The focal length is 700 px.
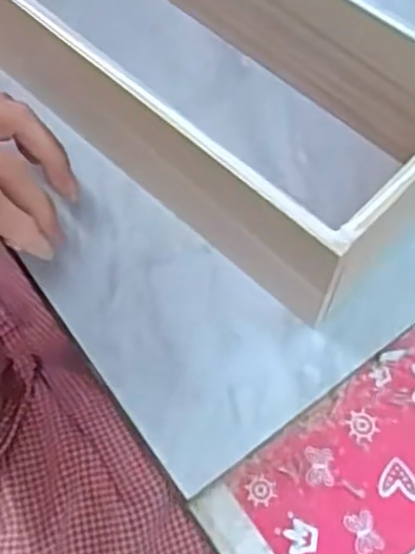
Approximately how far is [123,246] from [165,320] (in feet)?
0.170

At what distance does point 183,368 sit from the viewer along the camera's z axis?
0.360 metres

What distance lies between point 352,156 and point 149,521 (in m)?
0.242

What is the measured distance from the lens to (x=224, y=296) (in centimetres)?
37.8

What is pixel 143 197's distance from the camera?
0.405m

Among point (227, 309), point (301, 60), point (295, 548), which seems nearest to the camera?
point (295, 548)

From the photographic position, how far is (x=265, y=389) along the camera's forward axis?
1.168ft

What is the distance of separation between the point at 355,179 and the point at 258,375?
0.425ft

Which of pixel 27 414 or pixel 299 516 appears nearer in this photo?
pixel 299 516

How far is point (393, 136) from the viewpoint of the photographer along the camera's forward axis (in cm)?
40.1

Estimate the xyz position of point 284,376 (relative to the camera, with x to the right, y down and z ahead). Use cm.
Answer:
(3.8, 4.9, 36.0)

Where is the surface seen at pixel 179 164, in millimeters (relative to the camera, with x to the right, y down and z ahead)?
(-14, -56, 348)

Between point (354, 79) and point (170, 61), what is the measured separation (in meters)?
0.142

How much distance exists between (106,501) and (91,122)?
21.9cm

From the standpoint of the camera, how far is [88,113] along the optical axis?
0.395m

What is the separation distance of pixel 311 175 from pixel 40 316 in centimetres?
28.1

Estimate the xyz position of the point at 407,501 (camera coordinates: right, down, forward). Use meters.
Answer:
(0.094, 0.106, 0.348)

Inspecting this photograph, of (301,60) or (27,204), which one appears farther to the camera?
(301,60)

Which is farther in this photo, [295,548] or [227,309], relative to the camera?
[227,309]

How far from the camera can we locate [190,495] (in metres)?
0.339

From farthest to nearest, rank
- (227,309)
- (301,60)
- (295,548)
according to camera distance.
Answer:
1. (301,60)
2. (227,309)
3. (295,548)

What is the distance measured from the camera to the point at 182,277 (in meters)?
0.383

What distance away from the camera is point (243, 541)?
1.112 ft
